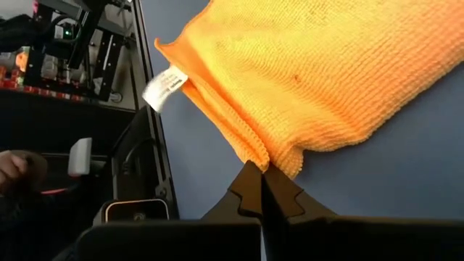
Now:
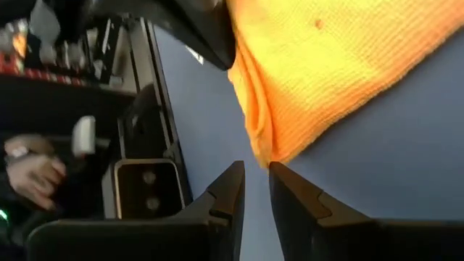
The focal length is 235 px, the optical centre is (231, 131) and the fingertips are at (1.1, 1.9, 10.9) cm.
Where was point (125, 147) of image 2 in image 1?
[117, 188]
